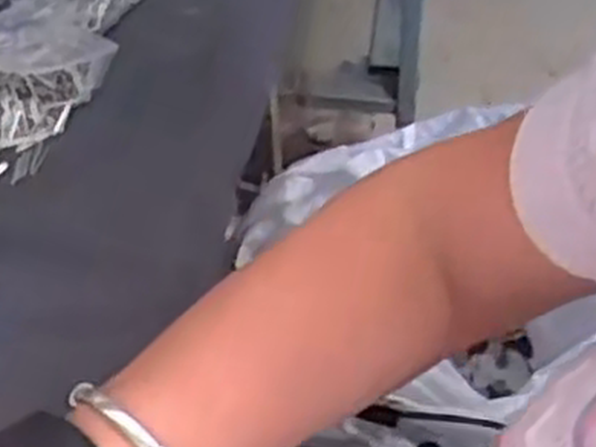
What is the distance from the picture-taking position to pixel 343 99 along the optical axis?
1.06 metres

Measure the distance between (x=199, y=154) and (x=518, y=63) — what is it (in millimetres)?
1214

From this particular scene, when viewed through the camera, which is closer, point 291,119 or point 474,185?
point 474,185

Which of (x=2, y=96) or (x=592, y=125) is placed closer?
(x=592, y=125)

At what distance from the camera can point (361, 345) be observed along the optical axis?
1.239 feet

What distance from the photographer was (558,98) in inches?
13.64

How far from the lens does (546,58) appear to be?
1.72 m

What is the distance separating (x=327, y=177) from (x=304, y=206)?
0.03m

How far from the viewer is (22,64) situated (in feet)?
1.81

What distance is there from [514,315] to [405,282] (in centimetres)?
5.9

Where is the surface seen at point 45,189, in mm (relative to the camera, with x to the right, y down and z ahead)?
(-125, -17, 518)

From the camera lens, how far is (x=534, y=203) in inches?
13.18

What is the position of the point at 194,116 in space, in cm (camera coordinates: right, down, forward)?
(-5.9, -6.1, 59.4)

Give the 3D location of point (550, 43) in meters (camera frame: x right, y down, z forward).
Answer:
(0.410, -0.293, 1.695)

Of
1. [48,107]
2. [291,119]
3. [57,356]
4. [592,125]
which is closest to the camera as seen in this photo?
[592,125]

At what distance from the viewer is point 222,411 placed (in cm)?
36.2

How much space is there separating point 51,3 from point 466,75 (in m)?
1.21

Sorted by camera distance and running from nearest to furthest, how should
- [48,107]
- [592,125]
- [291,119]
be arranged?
[592,125] < [48,107] < [291,119]

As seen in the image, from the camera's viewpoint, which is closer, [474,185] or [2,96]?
[474,185]

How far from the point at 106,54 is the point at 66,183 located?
0.09m

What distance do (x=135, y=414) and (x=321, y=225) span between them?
0.326 feet

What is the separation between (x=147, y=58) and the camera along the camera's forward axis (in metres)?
0.59

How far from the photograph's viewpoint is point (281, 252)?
397 millimetres
